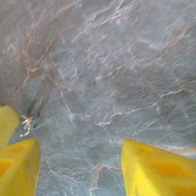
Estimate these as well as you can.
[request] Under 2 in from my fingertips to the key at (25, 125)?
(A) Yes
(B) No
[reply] (B)
